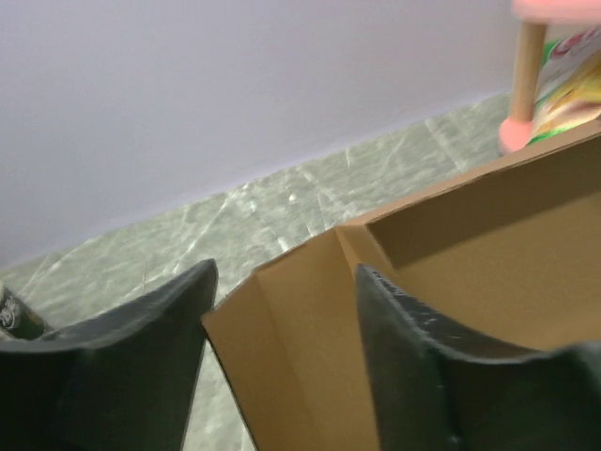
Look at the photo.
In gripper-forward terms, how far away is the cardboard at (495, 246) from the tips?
2.0 inches
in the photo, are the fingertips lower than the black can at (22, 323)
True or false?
false
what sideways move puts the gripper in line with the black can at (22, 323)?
left: 10.6 inches
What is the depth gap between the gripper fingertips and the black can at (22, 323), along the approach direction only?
2.8 inches
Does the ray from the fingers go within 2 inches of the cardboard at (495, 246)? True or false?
false
